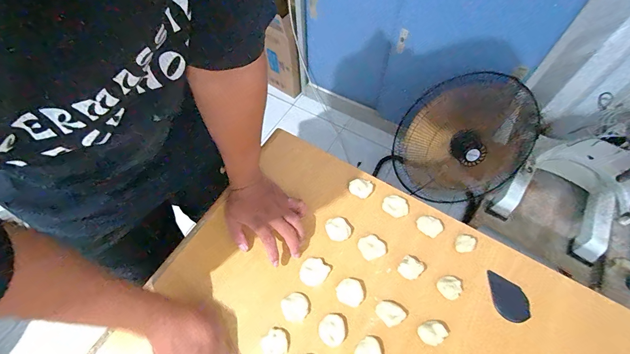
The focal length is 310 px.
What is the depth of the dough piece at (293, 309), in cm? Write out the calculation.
Endpoints: (295, 292), (295, 322)
Physical size ≈ 4.7 cm
Size in the image = 322 - 292 = 30 px
Distance = focal length × physical size / size in the image = 310 × 4.7 / 30 = 48.6 cm
